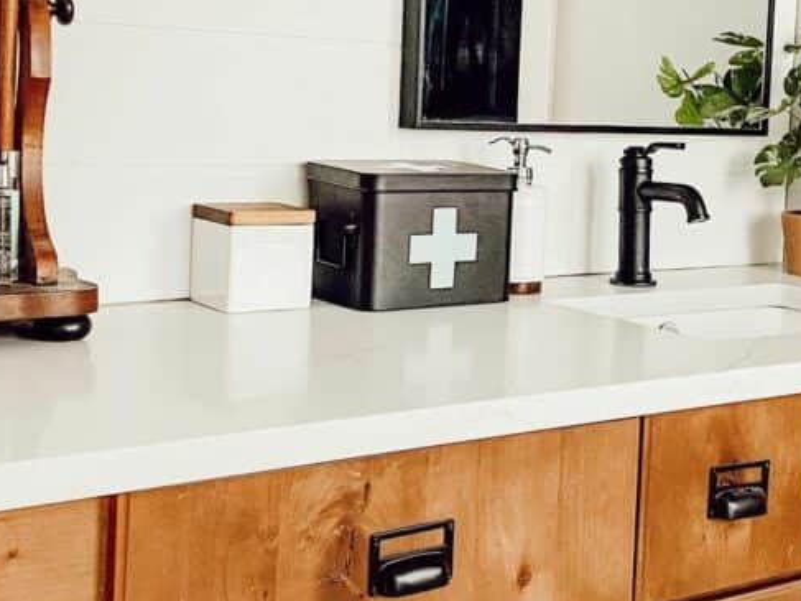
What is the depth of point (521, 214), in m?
1.90
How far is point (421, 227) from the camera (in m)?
1.75
